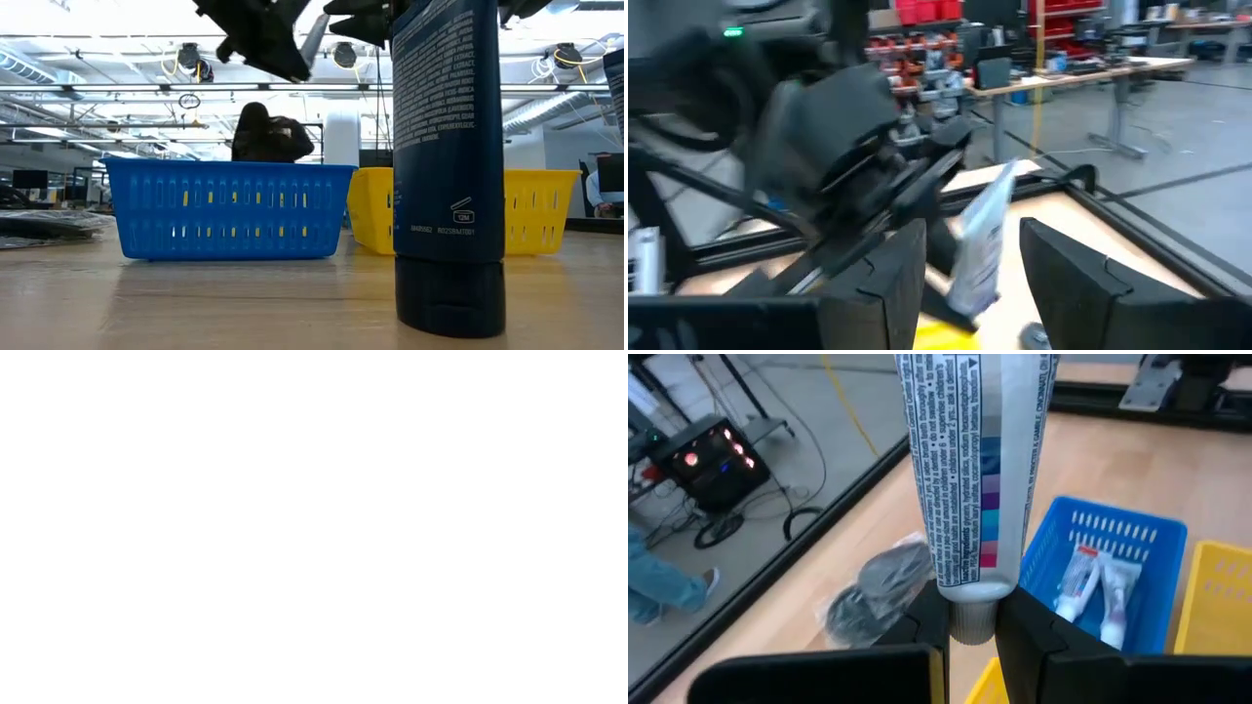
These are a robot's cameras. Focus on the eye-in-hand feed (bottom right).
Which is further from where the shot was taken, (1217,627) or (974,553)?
(1217,627)

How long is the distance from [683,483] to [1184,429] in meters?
2.644

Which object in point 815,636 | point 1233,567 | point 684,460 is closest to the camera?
point 1233,567

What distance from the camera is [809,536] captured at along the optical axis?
0.436 meters

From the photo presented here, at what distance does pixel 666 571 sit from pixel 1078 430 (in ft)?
5.892

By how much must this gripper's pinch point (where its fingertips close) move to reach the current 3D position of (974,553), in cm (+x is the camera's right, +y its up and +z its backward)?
(-0.3, 1.4, 3.3)

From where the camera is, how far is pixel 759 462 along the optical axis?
2.407m

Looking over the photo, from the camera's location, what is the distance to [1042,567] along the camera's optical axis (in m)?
0.308

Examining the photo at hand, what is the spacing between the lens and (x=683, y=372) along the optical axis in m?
2.872

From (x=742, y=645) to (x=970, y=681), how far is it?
26.4 cm

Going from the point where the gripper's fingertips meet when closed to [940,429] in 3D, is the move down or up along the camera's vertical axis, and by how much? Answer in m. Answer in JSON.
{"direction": "up", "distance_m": 0.039}

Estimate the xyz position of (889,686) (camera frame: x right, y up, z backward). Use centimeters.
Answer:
(-0.6, -1.8, -3.6)

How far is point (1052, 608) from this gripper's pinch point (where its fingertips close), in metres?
0.216

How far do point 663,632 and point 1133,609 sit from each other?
2037 millimetres

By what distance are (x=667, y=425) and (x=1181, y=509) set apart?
3.536 metres

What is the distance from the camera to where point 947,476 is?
66 mm

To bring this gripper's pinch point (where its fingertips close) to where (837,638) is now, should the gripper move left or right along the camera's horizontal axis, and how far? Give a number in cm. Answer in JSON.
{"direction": "left", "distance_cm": 11.8}

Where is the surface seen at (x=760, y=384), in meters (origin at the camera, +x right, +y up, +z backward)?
(-2.128, 1.737, -3.667)

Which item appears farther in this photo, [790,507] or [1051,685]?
[790,507]

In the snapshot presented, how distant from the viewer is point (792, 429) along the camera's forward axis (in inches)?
114.82

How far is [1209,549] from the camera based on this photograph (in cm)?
24.7

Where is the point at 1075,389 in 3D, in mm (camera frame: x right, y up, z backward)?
(222, 239, -524)

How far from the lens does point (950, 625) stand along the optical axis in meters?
0.070

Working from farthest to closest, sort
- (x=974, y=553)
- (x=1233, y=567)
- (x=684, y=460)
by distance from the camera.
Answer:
(x=684, y=460) → (x=1233, y=567) → (x=974, y=553)

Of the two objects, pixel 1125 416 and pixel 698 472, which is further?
pixel 698 472

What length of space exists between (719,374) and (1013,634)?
4014mm

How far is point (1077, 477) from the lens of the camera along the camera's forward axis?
1.355 feet
